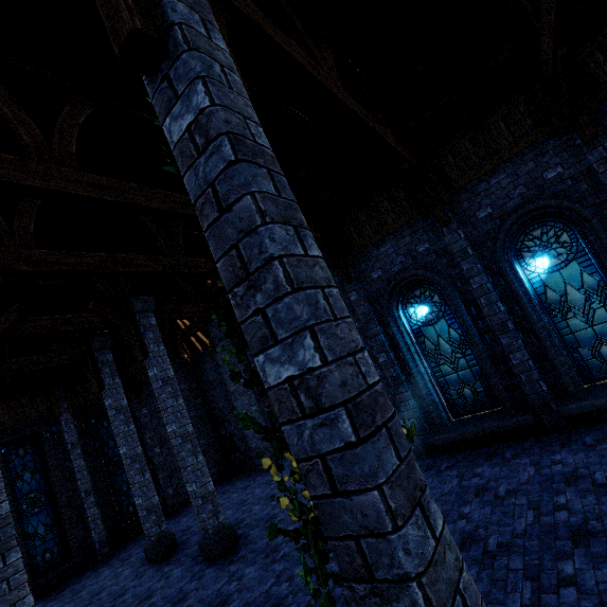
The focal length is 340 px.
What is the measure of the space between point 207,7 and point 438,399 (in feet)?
29.3

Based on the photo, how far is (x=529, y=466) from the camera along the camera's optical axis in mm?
6444

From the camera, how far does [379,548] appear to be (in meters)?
1.49

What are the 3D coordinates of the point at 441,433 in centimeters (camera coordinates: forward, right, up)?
(848, 351, -333)

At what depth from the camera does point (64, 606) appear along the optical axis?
968 cm

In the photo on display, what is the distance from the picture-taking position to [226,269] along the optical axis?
1.93 metres

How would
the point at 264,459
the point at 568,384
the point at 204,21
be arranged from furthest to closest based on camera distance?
the point at 568,384 → the point at 204,21 → the point at 264,459

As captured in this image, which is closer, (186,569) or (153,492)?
(186,569)

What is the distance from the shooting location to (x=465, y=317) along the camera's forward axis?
8049mm

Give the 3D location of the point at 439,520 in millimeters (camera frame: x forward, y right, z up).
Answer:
(1689, 693, -1112)

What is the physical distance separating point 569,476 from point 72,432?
16366 mm

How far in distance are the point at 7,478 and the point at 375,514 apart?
1627 cm

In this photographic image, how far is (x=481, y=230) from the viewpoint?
26.1 ft

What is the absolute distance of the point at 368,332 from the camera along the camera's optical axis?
9703 millimetres

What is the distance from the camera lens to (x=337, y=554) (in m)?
1.63

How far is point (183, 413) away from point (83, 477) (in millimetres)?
7801

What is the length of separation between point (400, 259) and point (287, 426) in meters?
8.04

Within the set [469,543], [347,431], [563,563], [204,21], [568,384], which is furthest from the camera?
[568,384]

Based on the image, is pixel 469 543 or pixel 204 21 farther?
pixel 469 543

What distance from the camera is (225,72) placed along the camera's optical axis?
7.21 feet

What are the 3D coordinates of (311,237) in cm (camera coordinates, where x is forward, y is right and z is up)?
(208, 5, 40)

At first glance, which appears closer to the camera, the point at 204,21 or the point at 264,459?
the point at 264,459

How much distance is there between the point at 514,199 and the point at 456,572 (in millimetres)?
8022
